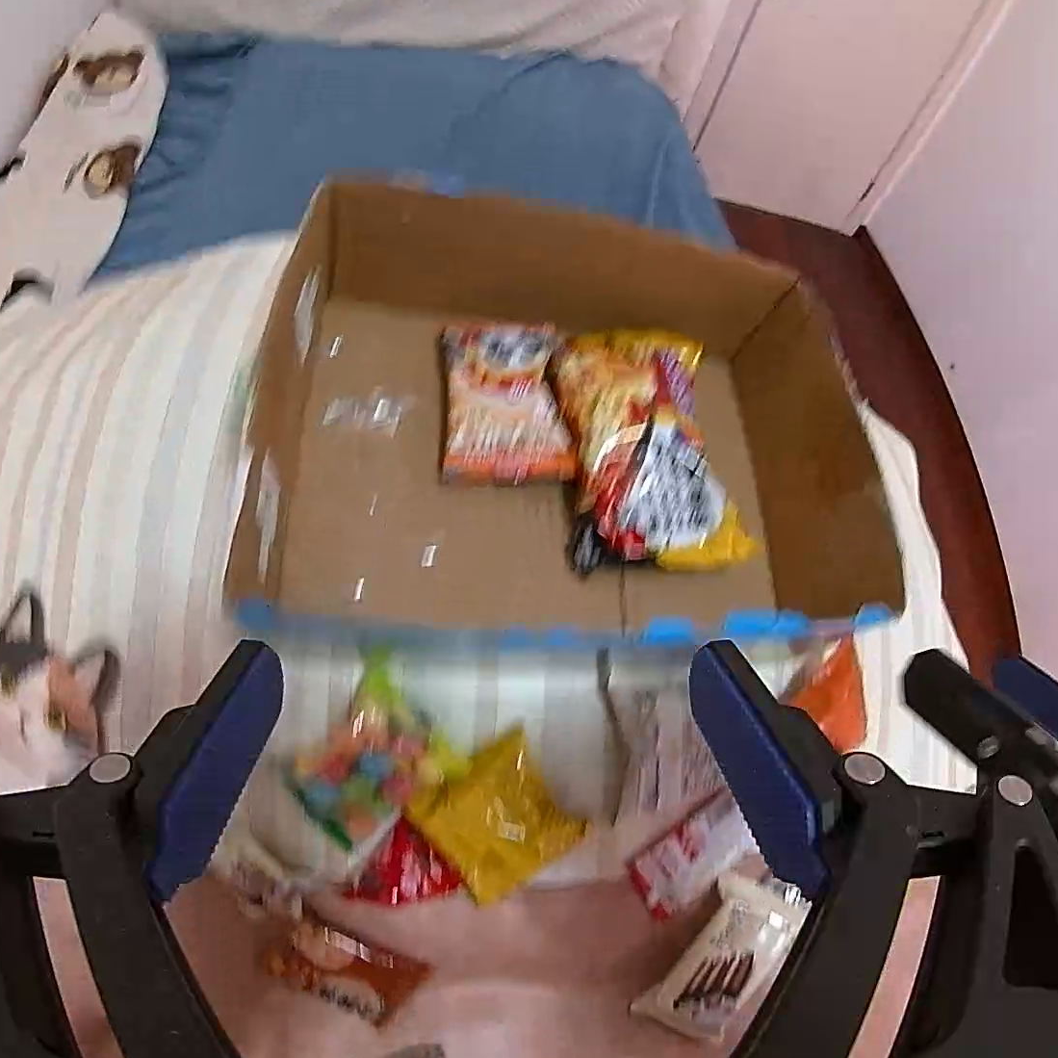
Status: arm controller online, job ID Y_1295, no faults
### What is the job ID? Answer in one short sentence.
The job ID is Y_1295.

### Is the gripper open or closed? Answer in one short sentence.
The gripper is open.

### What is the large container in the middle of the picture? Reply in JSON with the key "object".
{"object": "cardboard box"}

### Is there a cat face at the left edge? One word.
Yes

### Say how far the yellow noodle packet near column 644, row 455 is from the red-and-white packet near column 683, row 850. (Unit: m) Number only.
0.240

